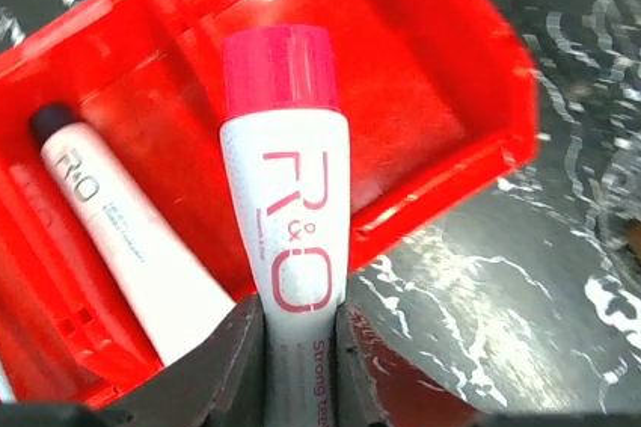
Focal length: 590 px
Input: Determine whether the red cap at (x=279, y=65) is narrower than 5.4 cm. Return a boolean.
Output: true
